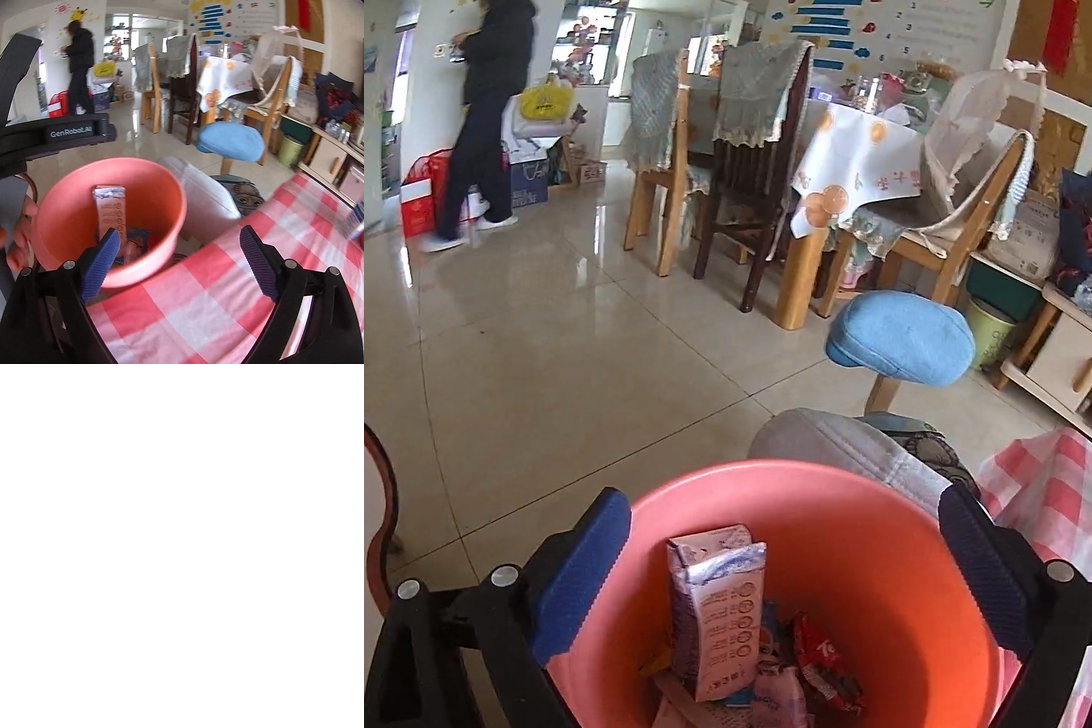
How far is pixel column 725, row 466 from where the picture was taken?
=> 8.2 inches.
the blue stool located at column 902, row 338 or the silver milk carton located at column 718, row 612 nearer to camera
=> The silver milk carton.
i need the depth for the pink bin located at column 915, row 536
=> 7.5 inches.
